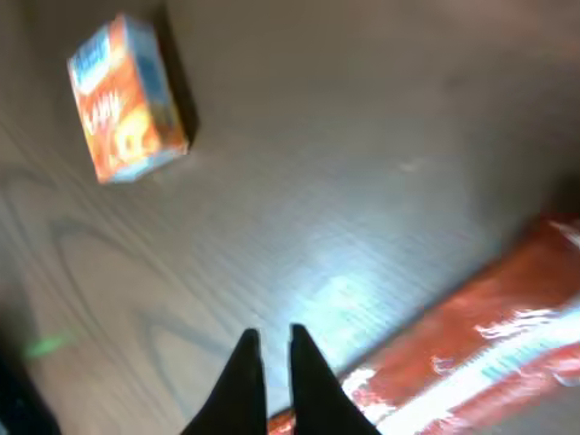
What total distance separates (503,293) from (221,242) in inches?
5.29

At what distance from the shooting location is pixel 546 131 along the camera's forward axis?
139 millimetres

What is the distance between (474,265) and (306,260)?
72 millimetres

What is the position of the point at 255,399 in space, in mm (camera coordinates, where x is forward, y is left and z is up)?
(64, 6, -30)

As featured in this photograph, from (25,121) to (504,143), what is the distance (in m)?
0.333

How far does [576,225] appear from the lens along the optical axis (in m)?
0.135

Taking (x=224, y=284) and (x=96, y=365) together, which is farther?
(x=96, y=365)

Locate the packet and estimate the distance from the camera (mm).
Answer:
(511, 344), 138 mm

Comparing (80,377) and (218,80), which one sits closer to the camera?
(218,80)

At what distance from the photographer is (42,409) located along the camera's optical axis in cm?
33.6

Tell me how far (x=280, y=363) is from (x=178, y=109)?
0.493 ft

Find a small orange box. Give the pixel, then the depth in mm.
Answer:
(126, 100), 200 mm

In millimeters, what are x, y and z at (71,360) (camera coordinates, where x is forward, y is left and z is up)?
(304, 176, -115)

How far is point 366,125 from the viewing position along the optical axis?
0.554 feet

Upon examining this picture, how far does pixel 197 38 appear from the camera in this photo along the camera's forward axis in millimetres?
207

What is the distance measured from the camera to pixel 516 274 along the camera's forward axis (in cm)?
14.0

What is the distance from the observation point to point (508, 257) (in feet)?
0.481

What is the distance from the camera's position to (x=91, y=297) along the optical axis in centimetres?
28.1
